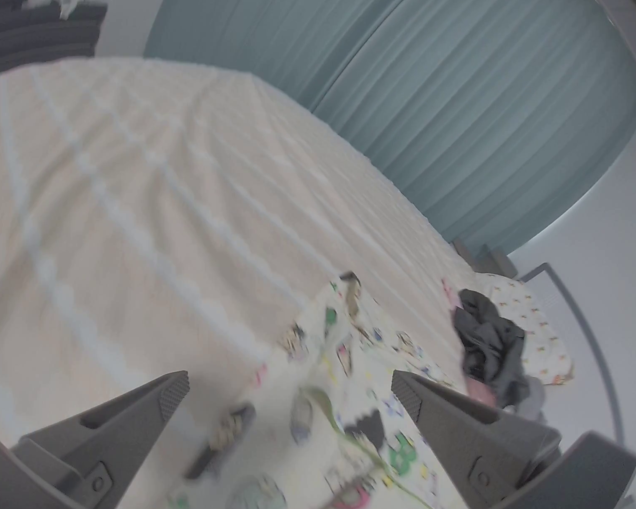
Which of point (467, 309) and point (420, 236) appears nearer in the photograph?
point (467, 309)

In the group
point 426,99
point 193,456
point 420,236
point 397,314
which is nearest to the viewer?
point 193,456

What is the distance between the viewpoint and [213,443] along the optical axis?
0.321 ft

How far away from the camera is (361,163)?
881mm

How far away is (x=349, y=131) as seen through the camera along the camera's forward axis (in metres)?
1.24

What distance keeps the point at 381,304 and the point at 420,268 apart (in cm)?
28.7

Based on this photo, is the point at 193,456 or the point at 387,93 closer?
the point at 193,456

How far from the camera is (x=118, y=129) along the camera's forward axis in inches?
7.31

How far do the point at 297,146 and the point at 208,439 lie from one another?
0.56m

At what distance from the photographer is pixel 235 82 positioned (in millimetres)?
625

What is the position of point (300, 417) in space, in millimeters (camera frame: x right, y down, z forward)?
(-10, 128, 143)

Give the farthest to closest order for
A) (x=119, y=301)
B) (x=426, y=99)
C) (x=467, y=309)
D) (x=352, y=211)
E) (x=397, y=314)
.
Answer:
1. (x=426, y=99)
2. (x=467, y=309)
3. (x=352, y=211)
4. (x=397, y=314)
5. (x=119, y=301)

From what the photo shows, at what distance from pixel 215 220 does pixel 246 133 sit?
0.28 m

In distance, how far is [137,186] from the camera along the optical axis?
165 mm

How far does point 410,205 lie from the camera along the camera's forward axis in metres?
1.00

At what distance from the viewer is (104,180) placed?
0.469 ft

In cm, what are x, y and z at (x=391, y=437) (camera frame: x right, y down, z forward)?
(7.9, 18.0, 17.1)

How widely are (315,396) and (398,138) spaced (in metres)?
1.41

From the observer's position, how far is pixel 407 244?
586 millimetres

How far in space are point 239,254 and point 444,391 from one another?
0.638 feet

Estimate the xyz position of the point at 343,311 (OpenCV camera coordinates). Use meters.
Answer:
(0.030, 0.065, 0.246)

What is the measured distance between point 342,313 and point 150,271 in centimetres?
19.5

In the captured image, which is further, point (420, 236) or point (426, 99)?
point (426, 99)
